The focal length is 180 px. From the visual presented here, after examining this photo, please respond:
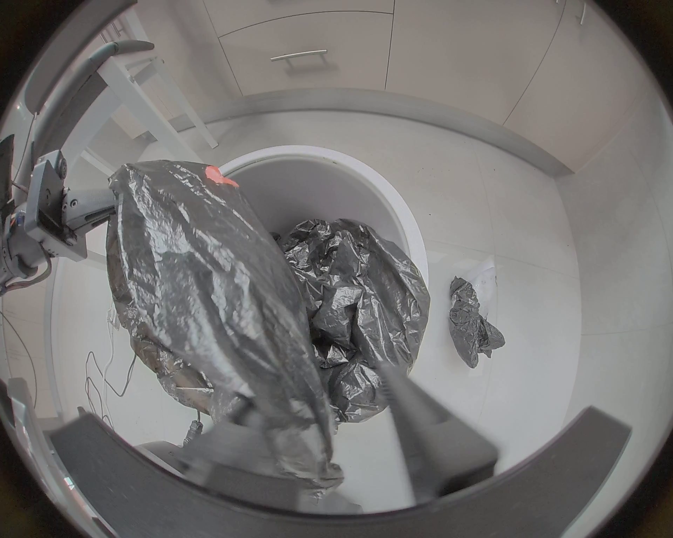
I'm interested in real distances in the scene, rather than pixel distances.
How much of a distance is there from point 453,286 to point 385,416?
0.29 m

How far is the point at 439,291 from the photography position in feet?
1.14

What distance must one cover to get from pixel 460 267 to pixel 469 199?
0.20m

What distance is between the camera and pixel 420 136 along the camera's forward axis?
454 millimetres

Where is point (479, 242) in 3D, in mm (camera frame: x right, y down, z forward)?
(347, -63, 365)

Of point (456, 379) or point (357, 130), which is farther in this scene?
point (357, 130)

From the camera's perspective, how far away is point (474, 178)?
0.41 metres

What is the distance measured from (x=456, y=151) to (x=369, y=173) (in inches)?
21.19

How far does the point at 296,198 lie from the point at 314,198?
2.1cm

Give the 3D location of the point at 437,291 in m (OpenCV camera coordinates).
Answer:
(0.213, 0.047, 0.347)

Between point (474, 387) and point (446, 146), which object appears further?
point (446, 146)

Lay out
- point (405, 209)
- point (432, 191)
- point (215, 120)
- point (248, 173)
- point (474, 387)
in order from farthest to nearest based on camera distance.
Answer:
point (215, 120) > point (432, 191) > point (474, 387) > point (248, 173) > point (405, 209)

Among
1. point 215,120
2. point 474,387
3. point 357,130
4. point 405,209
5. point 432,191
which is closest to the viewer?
point 405,209

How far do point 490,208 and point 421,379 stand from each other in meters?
0.46

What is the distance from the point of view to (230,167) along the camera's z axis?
0.14 m

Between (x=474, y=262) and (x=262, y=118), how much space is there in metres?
0.82

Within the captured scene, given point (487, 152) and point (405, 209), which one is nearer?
point (405, 209)

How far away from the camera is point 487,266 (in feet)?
0.90

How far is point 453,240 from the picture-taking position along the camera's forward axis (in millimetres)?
370

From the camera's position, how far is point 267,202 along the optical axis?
19.1cm

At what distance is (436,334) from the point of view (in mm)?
325

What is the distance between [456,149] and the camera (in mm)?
439

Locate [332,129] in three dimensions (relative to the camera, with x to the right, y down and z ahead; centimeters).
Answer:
(-1.0, -43.0, 47.5)
